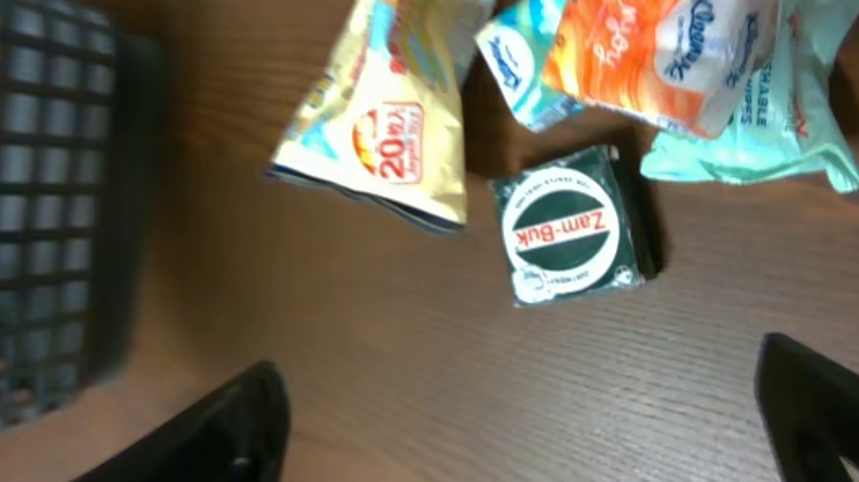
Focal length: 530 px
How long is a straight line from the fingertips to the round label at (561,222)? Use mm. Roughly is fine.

About 146 mm from the round label at (561,222).

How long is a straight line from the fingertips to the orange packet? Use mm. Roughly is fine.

About 134 mm from the orange packet.

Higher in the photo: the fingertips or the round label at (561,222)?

In the photo, the round label at (561,222) appears higher than the fingertips.

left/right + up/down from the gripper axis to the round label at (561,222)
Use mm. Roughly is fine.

In the gripper frame, pointing the fingers straight at the round label at (561,222) calls for a shift of 23 mm to the right and 35 mm down.

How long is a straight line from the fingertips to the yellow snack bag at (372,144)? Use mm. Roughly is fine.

About 167 mm from the yellow snack bag at (372,144).

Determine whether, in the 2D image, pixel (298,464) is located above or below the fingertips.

In the 2D image, pixel (298,464) is below the fingertips.

